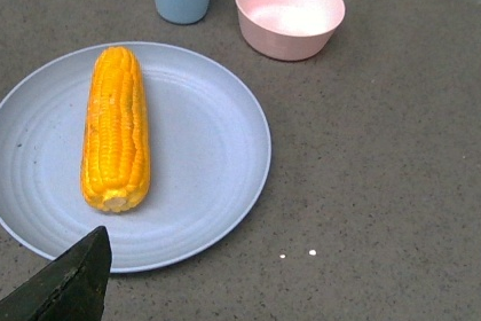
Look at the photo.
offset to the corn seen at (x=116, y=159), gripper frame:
left by 0.105 m, down by 0.107 m and forward by 0.196 m
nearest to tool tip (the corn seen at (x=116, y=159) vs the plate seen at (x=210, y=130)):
corn
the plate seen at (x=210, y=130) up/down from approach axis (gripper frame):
down by 0.130 m
